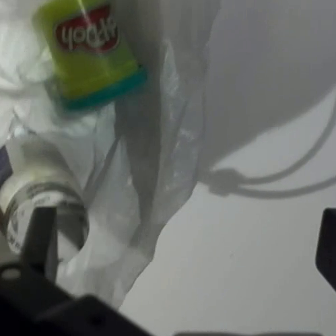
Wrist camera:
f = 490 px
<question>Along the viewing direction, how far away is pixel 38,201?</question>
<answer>About 21.8cm.</answer>
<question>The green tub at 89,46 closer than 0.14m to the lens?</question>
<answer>no</answer>
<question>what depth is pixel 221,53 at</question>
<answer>That's 32.7cm.</answer>
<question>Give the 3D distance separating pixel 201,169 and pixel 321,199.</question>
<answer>About 11.3cm.</answer>
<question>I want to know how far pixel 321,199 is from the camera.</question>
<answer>40.8cm.</answer>
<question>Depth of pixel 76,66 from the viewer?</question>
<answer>Depth: 24.5cm.</answer>
